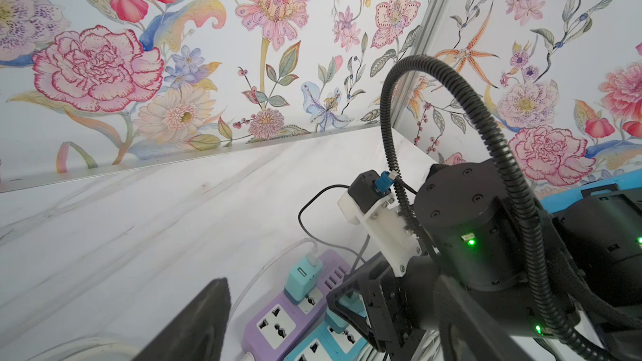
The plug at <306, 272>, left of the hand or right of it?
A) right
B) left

B

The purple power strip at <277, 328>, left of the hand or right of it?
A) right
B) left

B

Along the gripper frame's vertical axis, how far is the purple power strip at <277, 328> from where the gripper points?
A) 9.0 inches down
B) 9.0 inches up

A

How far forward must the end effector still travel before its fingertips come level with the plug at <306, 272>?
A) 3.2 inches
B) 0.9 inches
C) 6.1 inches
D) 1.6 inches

C

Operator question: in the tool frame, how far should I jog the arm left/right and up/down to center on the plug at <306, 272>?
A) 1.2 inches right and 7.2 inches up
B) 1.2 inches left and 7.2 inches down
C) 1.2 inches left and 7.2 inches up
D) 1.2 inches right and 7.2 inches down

B

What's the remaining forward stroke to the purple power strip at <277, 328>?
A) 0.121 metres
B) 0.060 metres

A

